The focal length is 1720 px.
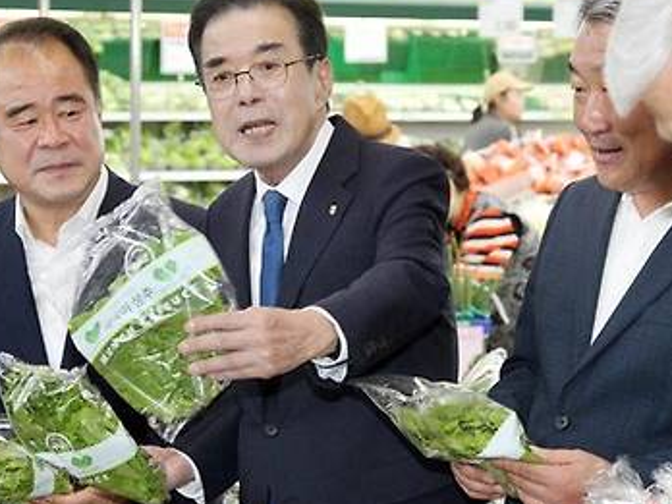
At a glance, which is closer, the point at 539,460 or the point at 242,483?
the point at 539,460

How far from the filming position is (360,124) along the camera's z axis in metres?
7.06

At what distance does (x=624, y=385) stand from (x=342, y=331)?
0.46 metres

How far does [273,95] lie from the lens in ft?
9.70

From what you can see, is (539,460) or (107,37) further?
(107,37)

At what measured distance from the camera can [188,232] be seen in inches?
102

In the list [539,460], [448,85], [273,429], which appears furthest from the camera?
[448,85]

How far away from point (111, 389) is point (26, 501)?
0.25m

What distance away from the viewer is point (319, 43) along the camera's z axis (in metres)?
3.07

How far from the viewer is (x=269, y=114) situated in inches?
116

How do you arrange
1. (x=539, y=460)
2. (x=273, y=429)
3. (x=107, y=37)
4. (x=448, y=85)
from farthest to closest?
(x=448, y=85)
(x=107, y=37)
(x=273, y=429)
(x=539, y=460)

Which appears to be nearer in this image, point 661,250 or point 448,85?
point 661,250

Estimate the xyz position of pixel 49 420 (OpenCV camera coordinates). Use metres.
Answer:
(-0.44, 0.26, 2.62)

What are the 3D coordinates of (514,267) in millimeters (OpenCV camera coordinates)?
(535, 47, 5214)

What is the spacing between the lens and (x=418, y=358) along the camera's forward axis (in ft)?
9.83

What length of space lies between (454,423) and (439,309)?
471mm

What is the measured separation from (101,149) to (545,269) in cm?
86

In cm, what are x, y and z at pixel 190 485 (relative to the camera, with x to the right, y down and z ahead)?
(-25, 41, 298)

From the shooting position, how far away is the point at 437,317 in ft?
9.86

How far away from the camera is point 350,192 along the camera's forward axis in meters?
2.96

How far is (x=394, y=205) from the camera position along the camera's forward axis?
294 centimetres

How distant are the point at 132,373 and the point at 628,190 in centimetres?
79

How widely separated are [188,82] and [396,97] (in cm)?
229
